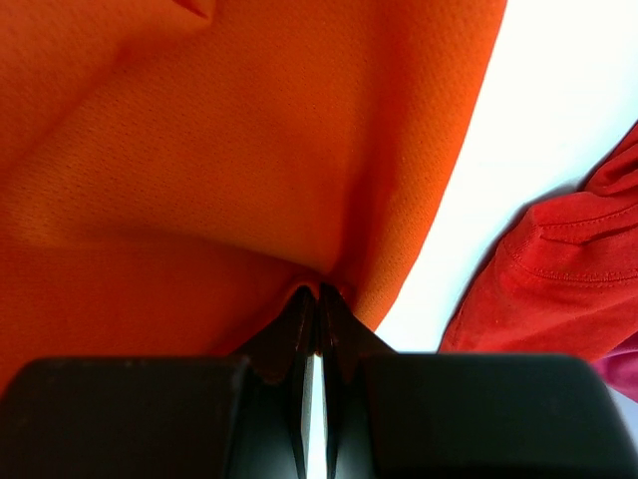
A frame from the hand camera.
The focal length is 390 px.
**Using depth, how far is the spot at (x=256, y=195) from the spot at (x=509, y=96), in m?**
I'd say 0.096 meters.

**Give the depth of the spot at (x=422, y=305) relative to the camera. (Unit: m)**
The camera is 0.210 meters from the spot at (x=422, y=305).

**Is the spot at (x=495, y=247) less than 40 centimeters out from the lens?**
Yep.

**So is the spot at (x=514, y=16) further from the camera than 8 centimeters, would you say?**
Yep.

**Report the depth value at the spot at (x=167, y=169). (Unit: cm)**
Its depth is about 10.1 centimeters.

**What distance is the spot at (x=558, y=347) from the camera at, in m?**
0.224 meters from the camera.

